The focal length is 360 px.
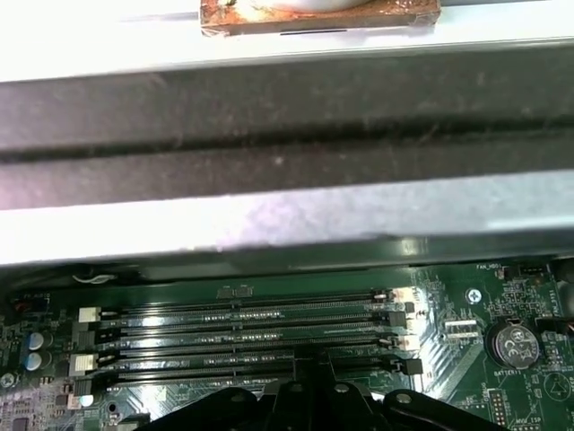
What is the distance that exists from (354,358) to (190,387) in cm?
7.9

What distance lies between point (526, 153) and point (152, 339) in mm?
175

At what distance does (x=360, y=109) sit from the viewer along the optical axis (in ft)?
0.112

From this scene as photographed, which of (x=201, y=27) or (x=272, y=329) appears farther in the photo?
(x=201, y=27)

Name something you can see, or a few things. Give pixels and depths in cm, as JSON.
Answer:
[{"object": "coin battery", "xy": [512, 342], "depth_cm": 16.5}]

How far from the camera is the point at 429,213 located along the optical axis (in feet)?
0.110

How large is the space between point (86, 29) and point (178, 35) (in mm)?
62

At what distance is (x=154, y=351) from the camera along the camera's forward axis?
170 mm

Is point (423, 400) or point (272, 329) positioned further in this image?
point (272, 329)

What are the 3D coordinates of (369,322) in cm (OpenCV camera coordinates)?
(4.0, 4.9, 17.1)

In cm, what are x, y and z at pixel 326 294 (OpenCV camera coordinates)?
(2.0, 3.6, 17.6)

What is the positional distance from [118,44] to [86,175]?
0.789 feet

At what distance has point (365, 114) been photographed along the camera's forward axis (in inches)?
1.34

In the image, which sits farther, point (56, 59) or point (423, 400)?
point (56, 59)

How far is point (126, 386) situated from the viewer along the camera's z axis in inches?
6.60

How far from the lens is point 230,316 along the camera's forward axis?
0.174 metres

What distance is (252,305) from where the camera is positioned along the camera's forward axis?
0.175 m

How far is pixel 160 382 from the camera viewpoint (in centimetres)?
16.8
